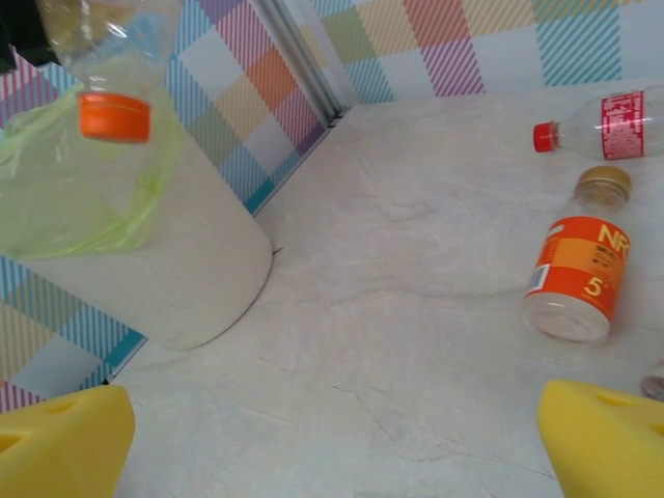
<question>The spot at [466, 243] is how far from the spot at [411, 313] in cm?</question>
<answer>9.8 centimetres.</answer>
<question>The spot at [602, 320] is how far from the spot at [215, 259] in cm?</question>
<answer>38.6 centimetres.</answer>
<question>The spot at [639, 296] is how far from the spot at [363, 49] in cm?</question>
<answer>57.2 centimetres.</answer>
